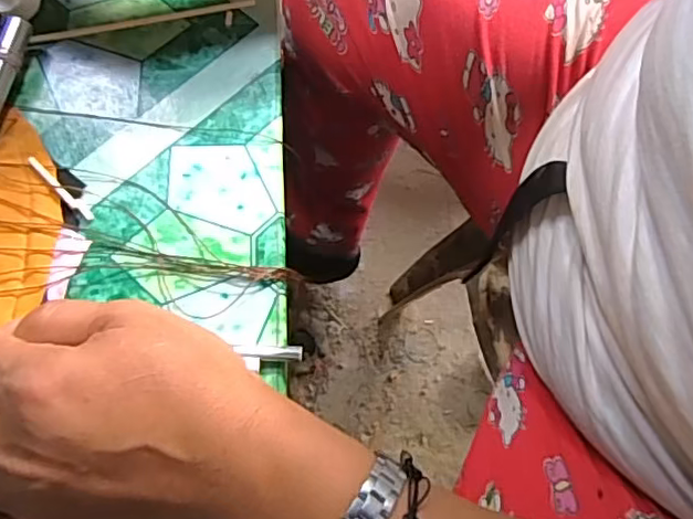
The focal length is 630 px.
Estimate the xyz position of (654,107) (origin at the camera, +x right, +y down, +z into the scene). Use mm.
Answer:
(120, -60, 239)

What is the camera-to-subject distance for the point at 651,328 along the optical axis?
0.900ft

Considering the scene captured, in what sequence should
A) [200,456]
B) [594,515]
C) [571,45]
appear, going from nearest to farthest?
[200,456] → [594,515] → [571,45]

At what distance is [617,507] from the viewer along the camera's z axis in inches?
13.83

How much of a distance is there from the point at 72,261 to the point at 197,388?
94 millimetres

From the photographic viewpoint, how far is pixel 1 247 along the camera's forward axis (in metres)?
0.280

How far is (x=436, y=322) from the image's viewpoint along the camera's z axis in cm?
89.9

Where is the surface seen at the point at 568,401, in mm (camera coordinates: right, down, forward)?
(122, 76, 362)

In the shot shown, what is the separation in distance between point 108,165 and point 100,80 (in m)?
0.046

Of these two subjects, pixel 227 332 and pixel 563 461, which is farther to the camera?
pixel 563 461

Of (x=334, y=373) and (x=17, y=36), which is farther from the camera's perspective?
(x=334, y=373)

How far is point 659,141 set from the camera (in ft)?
0.788

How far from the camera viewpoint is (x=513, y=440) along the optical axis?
0.407 meters

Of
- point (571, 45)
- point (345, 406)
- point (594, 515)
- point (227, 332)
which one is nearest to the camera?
point (227, 332)

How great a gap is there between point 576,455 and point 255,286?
8.38 inches

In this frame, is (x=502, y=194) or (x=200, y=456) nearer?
(x=200, y=456)

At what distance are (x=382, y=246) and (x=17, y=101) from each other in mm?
660

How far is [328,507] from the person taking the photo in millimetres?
226

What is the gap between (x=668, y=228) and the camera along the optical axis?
25.1cm

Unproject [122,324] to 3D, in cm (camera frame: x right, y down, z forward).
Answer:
(-8.3, 2.2, 24.1)

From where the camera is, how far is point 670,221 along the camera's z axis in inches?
9.73

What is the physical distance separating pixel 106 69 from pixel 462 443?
2.308ft

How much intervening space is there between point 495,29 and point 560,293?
181 millimetres
